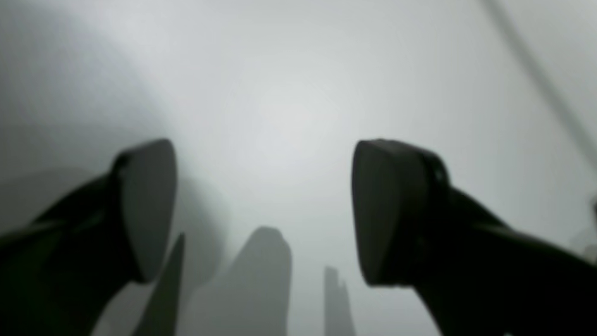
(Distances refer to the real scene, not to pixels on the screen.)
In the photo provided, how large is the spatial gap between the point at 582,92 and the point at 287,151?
0.776 ft

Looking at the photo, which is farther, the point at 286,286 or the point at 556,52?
the point at 556,52

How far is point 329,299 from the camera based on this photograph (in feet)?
0.505

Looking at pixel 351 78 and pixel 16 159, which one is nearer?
pixel 16 159

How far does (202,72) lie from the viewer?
0.543ft

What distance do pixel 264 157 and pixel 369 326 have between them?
0.091 m

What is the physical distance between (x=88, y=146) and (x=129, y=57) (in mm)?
47

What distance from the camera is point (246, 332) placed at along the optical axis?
0.449 ft

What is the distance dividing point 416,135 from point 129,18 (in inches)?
6.33

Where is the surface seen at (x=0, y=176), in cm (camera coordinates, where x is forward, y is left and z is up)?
(12.2, 11.5, -0.3)

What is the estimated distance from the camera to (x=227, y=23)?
0.589 ft

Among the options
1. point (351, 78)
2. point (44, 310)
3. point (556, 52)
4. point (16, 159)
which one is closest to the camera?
point (44, 310)

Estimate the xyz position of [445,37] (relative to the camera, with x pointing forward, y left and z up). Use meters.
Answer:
(0.234, -0.094, 0.084)

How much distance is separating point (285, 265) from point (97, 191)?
9.6cm

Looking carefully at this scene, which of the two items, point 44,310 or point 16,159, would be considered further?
point 16,159

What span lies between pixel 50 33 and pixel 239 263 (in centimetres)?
13.2

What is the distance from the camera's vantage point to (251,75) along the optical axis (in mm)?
175

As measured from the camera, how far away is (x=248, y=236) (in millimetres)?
150

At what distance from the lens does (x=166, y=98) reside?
155 millimetres

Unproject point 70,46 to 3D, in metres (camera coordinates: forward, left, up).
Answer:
(0.147, 0.102, 0.054)

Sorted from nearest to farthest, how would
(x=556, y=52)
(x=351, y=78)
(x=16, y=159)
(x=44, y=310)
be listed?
(x=44, y=310)
(x=16, y=159)
(x=351, y=78)
(x=556, y=52)

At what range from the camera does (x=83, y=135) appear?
137 millimetres

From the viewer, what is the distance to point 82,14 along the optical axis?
0.502 feet
